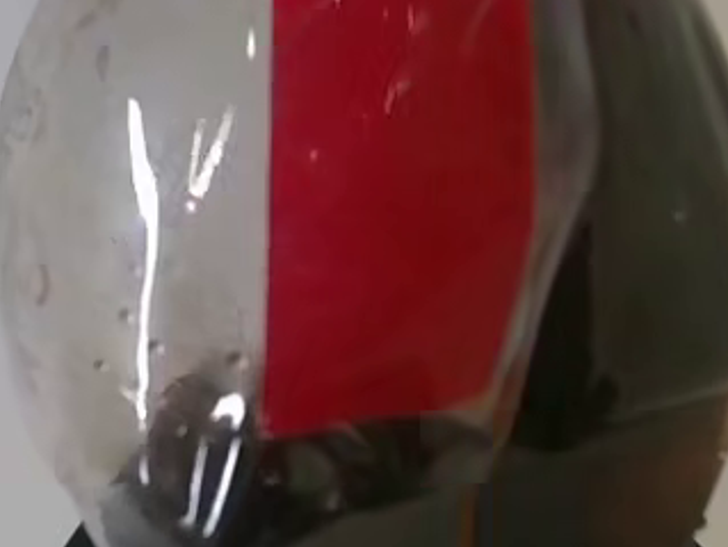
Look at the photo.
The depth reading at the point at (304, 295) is 7.8 centimeters.
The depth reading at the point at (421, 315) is 7.7 centimeters.
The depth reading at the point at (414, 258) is 7.7 centimeters.
